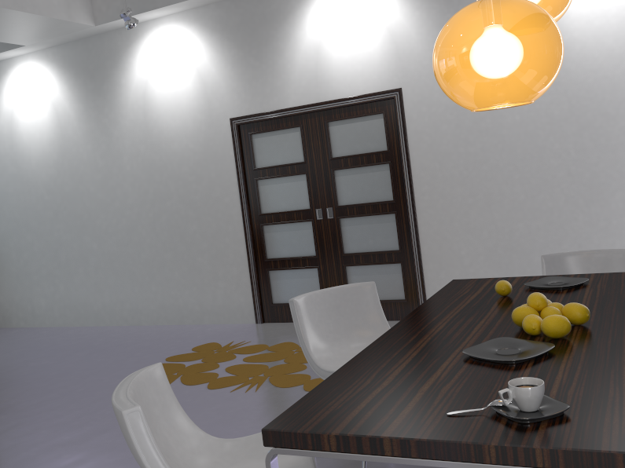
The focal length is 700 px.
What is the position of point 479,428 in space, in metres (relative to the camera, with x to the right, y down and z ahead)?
(0.38, 0.44, 1.62)

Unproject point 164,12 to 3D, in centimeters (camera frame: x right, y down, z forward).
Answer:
(-147, -221, 681)

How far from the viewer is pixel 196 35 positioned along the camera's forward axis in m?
6.85

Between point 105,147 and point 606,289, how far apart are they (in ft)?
19.2

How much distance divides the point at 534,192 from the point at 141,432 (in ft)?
14.6

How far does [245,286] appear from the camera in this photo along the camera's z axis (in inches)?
275

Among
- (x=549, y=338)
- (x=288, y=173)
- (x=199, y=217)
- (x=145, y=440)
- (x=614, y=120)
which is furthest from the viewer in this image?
(x=199, y=217)

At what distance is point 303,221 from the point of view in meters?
6.64

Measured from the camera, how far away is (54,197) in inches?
311

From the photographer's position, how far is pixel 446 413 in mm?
1728

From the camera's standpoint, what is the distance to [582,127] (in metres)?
5.52

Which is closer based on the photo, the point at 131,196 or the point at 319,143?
the point at 319,143

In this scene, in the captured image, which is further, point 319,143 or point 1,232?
point 1,232

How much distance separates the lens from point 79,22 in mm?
6791

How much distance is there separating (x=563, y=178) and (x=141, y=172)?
4183mm

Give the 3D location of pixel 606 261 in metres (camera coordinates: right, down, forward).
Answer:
(1.58, 0.15, 3.86)

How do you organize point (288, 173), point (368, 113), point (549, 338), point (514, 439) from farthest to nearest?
point (288, 173)
point (368, 113)
point (549, 338)
point (514, 439)

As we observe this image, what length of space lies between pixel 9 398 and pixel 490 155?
428cm

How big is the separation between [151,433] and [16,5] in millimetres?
5299

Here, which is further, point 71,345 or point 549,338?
point 71,345

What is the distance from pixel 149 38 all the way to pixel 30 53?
5.61 ft

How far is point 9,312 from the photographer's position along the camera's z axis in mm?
8439

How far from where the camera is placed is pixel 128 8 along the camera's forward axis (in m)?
6.42
